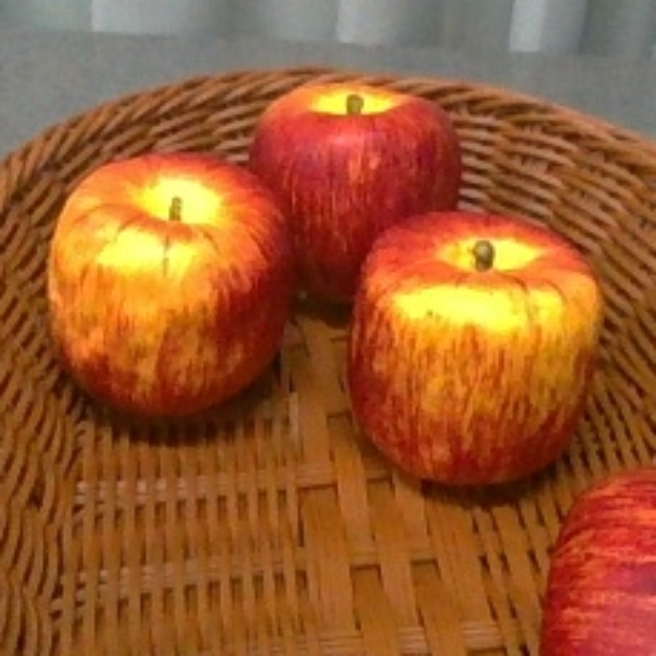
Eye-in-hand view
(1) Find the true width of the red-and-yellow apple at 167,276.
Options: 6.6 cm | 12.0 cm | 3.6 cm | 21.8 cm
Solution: 6.6 cm
